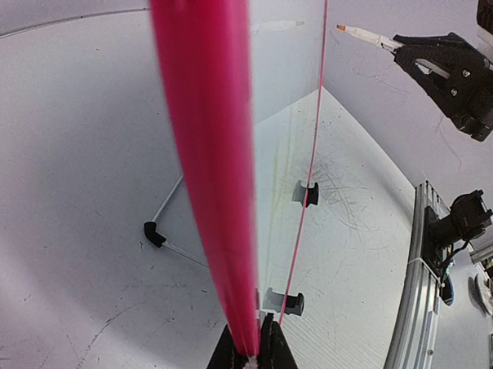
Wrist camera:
> The gripper should point straight at the marker located at (387, 44). How far must it move in each in-plane direction? I need it in centimetres. No need to be exact. Don't use digits.
right eleven centimetres / up eleven centimetres
> how far ahead of the gripper tips is the marker located at (387, 44) along its axis
I need it in centimetres. No need to be exact. Don't use digits.
sixteen centimetres
